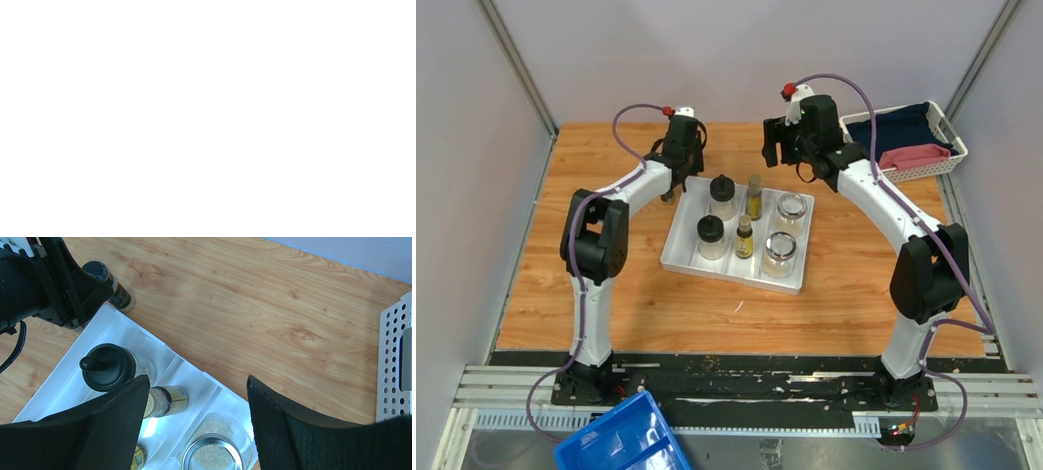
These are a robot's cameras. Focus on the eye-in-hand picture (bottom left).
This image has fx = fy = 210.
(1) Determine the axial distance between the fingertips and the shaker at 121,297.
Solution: 218 millimeters
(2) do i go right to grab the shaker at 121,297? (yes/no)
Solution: no
